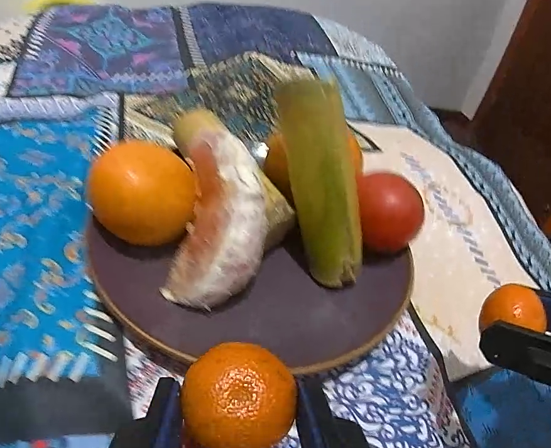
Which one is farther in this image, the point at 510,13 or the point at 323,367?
the point at 510,13

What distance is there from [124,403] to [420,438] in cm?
14.6

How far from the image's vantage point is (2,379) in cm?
13.6

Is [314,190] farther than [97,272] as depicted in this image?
Yes

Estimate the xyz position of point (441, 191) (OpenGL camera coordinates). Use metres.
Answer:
(0.156, 0.035, -0.341)

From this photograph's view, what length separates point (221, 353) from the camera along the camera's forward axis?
11.8cm

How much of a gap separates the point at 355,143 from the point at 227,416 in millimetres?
200

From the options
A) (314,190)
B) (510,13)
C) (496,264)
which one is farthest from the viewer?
(510,13)

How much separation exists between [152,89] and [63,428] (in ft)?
1.13

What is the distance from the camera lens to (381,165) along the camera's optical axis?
34.6cm

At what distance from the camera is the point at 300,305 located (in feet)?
0.68

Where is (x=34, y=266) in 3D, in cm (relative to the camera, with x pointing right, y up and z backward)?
(-12.9, -1.9, -17.9)

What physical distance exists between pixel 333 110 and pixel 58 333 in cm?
17.4

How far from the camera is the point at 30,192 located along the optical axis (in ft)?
0.74

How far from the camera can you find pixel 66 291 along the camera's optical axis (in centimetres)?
17.4

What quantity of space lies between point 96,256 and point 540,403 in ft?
1.00

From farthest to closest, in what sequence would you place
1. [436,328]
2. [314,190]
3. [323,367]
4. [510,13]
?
[510,13]
[436,328]
[314,190]
[323,367]

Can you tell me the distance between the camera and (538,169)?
64.67 inches

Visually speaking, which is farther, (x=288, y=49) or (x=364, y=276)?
(x=288, y=49)

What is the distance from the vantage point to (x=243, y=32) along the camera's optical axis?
0.49 meters

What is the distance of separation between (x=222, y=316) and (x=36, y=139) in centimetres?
23.4

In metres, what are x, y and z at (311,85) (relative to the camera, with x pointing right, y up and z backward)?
(0.019, 0.070, -0.185)

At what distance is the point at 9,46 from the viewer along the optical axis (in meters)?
0.34
